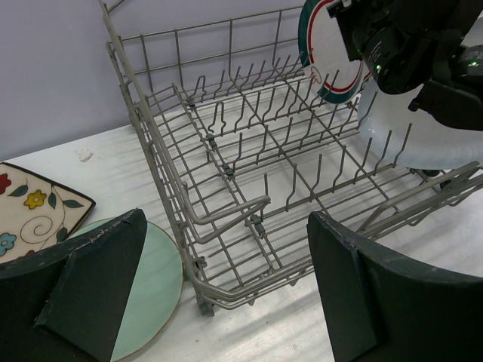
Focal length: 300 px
Prompt: For a grab at the centre of this view, which way would the grab be too far relative to the cream floral square plate at 42,211, right or left?
Response: right

Prompt: Trimming one side off the image so that the white plate at 436,146 stays in, which side goes, the right or left?
Response: left

